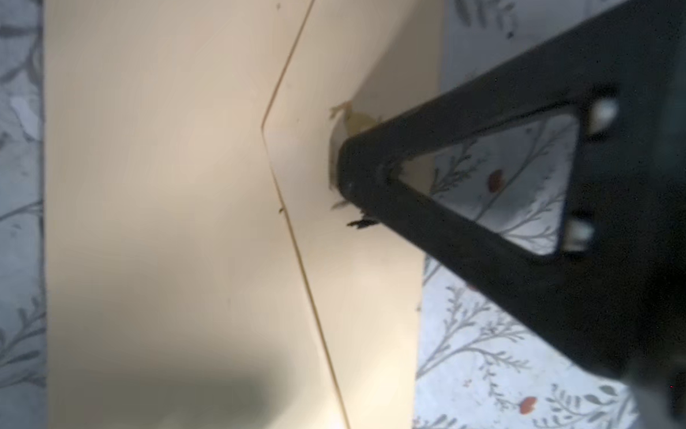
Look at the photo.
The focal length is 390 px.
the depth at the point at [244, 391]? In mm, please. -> Approximately 112 mm.
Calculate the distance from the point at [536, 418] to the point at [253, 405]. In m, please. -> Approximately 0.116 m.
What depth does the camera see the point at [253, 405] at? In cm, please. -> Approximately 11.3 cm.
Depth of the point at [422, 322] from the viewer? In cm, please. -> Approximately 13.5 cm.
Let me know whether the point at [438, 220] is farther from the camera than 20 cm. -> No.
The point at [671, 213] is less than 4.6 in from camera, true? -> Yes.
